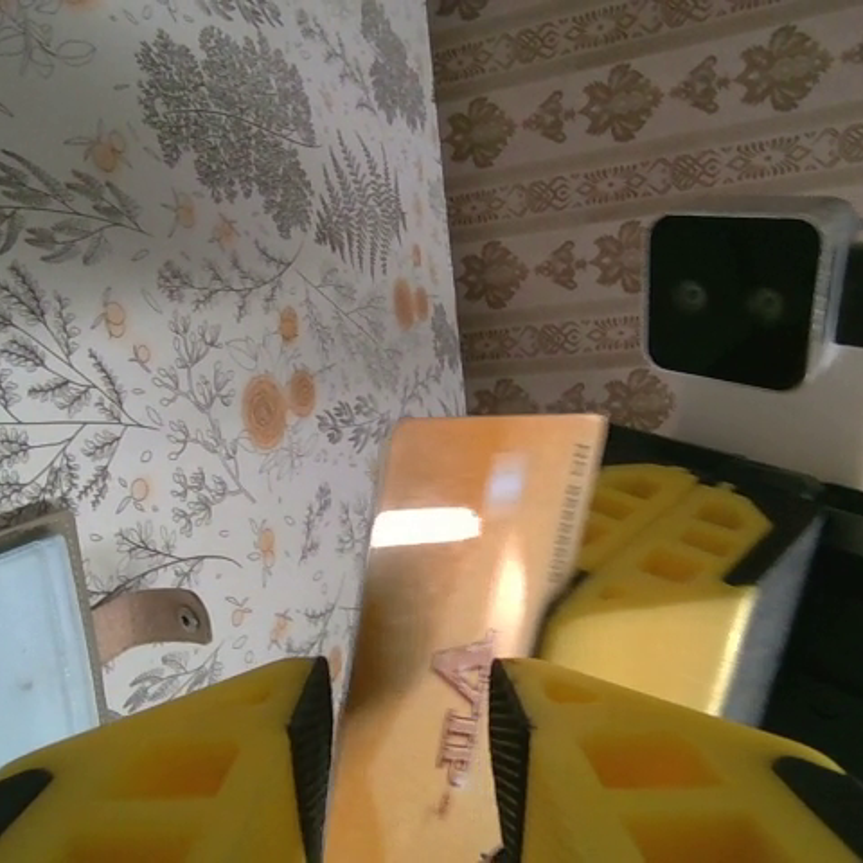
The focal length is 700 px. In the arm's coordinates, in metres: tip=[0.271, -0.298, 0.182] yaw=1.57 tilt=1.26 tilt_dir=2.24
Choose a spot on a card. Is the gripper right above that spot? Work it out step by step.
Card: pixel (475, 538)
Spot straight below the gripper: (350, 685)
Gap right in the image ≈ 0.012 m
Gap up in the image ≈ 0.020 m
Image right, in the arm's axes = (cos(yaw), sin(yaw)) = (cos(1.57), sin(1.57)) = (0.001, 1.000)
Image up, in the arm's axes = (-sin(yaw), cos(yaw)) = (-1.000, 0.001)
Move = gap right × image right + gap up × image up = 0.012 × (0.001, 1.000) + 0.020 × (-1.000, 0.001) = (-0.020, 0.012) m
Target = tip + move = (0.271, -0.298) + (-0.020, 0.012) = (0.251, -0.286) m
Length of the move = √((-0.020)² + 0.012²) = 0.023 m
Lined up (within 0.02 m)? 0.023 ≥ 0.02, so no
